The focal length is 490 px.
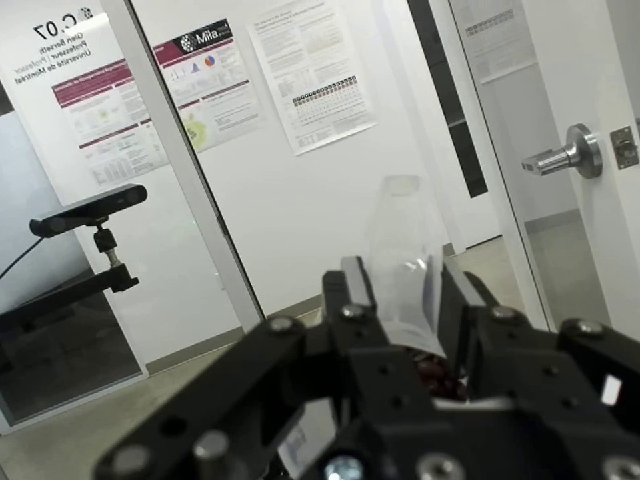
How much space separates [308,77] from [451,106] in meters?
0.87

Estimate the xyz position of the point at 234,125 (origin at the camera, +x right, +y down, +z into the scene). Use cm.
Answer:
(-49.8, -66.8, 282.1)

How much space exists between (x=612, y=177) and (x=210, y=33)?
8.157ft

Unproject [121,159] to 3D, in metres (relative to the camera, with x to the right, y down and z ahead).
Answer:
(-1.148, -0.464, 2.789)

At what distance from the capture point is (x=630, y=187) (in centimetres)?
71.9

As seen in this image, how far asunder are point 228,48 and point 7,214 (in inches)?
63.33

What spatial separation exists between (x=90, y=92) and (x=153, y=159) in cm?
49.3

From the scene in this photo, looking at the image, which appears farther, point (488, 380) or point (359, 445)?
point (488, 380)

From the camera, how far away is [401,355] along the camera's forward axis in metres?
0.10

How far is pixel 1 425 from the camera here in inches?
120.07

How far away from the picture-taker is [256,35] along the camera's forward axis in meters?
2.74

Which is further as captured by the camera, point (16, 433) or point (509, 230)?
point (16, 433)

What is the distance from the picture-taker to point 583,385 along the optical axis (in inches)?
3.88

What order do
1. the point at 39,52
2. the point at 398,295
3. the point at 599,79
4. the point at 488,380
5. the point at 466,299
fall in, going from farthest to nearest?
1. the point at 39,52
2. the point at 599,79
3. the point at 398,295
4. the point at 466,299
5. the point at 488,380

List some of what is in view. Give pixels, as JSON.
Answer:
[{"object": "clear jug", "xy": [406, 253]}]

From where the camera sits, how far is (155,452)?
84mm

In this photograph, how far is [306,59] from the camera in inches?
109.82

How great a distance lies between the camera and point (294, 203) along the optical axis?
2976 mm
